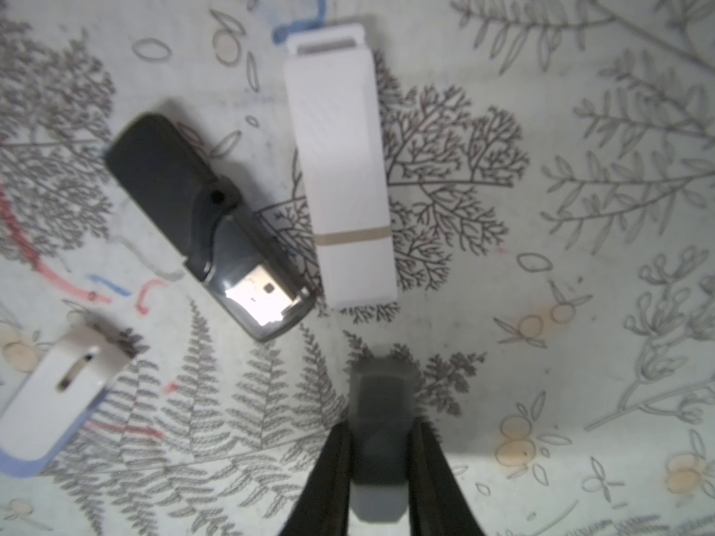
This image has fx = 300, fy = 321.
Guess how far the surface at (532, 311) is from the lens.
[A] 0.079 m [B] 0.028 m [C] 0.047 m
A

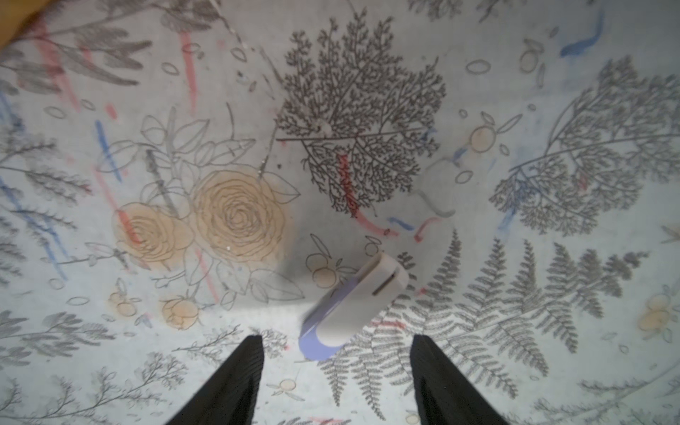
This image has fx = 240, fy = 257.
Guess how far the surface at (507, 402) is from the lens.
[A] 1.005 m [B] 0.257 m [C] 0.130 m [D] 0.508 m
C

